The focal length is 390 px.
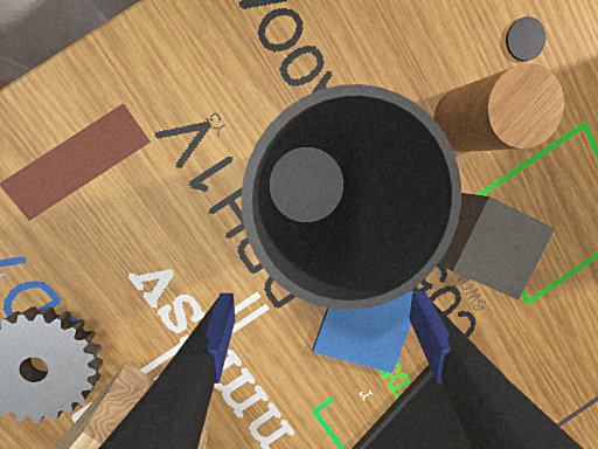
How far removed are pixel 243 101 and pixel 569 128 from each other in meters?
0.187

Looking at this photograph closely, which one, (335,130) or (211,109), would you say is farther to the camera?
(211,109)

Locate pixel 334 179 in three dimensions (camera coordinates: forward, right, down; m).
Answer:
(0.206, 0.019, -0.024)

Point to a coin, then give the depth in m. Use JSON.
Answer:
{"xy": [526, 39], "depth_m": 0.210}

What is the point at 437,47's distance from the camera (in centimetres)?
20.7

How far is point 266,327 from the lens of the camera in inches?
8.60

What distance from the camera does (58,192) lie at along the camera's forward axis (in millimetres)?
194

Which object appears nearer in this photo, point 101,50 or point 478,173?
point 101,50

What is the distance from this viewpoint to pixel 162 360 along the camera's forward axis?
214 mm

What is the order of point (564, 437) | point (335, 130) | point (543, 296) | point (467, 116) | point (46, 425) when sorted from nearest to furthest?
point (564, 437) < point (335, 130) < point (467, 116) < point (46, 425) < point (543, 296)

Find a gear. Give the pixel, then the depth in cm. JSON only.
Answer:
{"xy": [61, 357], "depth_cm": 19.6}

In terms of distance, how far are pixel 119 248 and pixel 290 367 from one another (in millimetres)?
115

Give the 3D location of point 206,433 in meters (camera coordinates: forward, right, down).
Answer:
(0.208, -0.050, 0.112)

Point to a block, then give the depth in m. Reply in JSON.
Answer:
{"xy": [495, 244], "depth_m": 0.186}

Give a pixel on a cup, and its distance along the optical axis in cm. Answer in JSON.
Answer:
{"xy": [350, 197], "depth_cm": 19.5}

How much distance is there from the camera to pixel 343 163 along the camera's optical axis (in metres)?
0.195

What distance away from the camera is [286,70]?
199 mm

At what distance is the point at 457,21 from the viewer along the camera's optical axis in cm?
20.6

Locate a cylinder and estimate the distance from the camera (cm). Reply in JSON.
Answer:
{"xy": [502, 110], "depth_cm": 16.5}

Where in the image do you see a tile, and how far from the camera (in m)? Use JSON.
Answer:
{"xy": [366, 333], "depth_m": 0.223}

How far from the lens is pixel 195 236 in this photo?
206mm

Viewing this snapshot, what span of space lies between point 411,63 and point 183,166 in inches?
5.21

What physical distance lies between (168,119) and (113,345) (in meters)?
0.124
